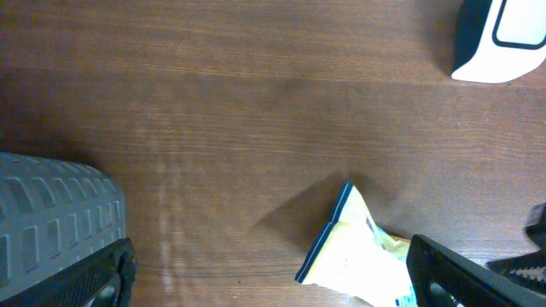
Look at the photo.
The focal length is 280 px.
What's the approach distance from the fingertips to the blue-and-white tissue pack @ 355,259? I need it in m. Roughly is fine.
0.17 m

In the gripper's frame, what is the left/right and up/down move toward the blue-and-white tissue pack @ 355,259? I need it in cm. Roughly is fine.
Right 10 cm, down 19 cm

